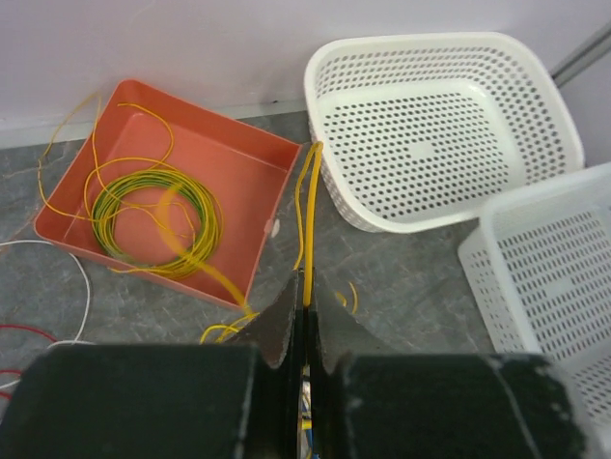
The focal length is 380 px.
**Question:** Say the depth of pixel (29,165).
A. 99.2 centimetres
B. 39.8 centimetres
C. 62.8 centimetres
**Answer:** B. 39.8 centimetres

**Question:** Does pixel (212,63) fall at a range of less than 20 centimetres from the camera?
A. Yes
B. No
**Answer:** B. No

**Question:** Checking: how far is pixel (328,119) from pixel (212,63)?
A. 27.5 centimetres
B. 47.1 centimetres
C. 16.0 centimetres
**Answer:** C. 16.0 centimetres

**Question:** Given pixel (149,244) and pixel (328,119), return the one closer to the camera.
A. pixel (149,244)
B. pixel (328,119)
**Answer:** A. pixel (149,244)

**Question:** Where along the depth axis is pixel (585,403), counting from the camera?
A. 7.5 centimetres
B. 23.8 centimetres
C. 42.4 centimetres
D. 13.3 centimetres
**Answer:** C. 42.4 centimetres

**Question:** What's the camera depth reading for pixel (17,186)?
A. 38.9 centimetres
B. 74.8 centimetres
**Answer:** A. 38.9 centimetres

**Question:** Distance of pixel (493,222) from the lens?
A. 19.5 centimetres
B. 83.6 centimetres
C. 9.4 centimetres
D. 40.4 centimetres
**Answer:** D. 40.4 centimetres

